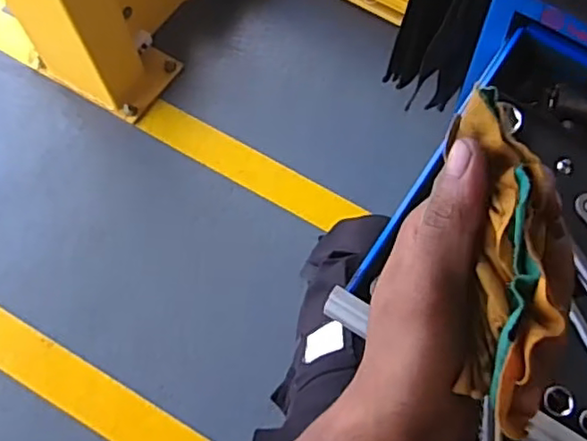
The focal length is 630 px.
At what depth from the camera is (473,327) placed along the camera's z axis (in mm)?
250

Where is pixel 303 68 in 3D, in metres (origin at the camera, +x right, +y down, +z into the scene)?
(0.033, -0.426, 1.754)

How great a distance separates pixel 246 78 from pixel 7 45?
66.6 centimetres

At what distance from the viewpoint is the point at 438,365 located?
0.253m

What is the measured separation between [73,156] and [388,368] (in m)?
1.580

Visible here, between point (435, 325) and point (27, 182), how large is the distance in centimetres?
160.3

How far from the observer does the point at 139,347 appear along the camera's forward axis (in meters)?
1.491

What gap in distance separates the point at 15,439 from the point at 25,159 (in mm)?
687

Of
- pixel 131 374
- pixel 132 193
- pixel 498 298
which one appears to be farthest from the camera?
pixel 132 193

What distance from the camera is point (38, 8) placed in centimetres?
147.4

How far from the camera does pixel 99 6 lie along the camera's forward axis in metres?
1.505

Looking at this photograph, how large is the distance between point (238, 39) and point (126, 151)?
43.9cm

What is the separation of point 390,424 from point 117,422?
126.1 centimetres

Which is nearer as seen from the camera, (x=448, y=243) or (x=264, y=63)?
(x=448, y=243)

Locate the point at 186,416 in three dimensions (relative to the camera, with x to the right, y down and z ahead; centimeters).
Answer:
(-22.1, 41.5, 138.7)

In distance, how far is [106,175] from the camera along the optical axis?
5.517 ft

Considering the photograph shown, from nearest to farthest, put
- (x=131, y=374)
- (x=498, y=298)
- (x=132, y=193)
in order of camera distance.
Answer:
(x=498, y=298)
(x=131, y=374)
(x=132, y=193)

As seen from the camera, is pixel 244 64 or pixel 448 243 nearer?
pixel 448 243

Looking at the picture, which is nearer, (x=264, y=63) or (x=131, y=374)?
(x=131, y=374)

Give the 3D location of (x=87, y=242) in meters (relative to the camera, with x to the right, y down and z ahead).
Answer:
(-0.492, 0.053, 1.611)

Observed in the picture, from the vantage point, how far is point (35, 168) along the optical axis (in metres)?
1.694

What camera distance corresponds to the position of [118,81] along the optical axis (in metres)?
1.656

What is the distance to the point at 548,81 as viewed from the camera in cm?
71.4
